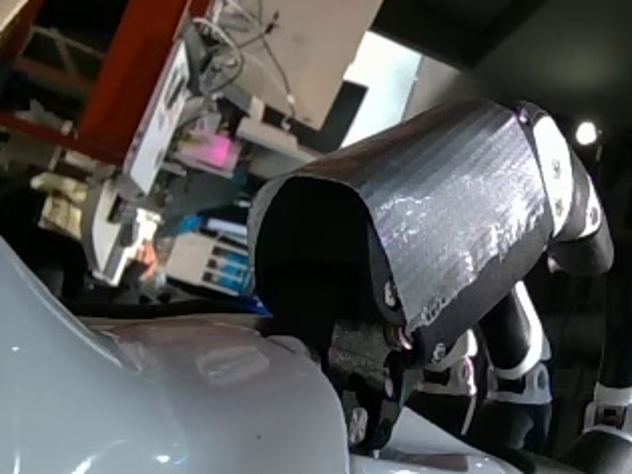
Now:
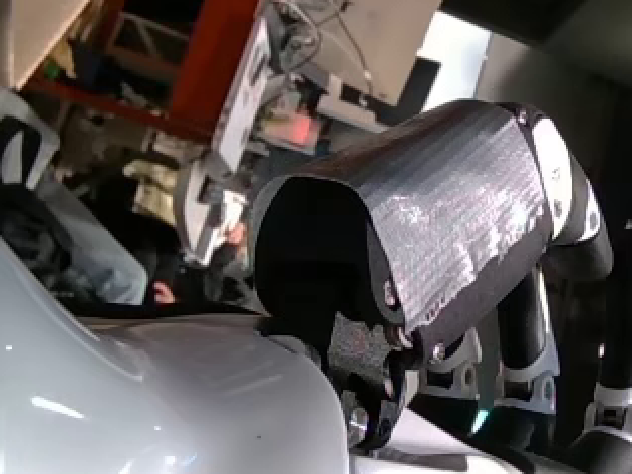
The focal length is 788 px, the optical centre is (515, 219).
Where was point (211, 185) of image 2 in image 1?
[123, 205]
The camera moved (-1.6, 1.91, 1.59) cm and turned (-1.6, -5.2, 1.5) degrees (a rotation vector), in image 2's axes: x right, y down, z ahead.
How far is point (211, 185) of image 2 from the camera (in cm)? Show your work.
Match in image 1: (123, 205)
Lens distortion: small
Corrected for the turn = (123, 205) rotated by (1.6, 5.2, -1.5) degrees = (208, 193)
Disparity in y = 193 - 185 = 8 px, too small to triangulate
Estimated depth ≈ 186.5 cm
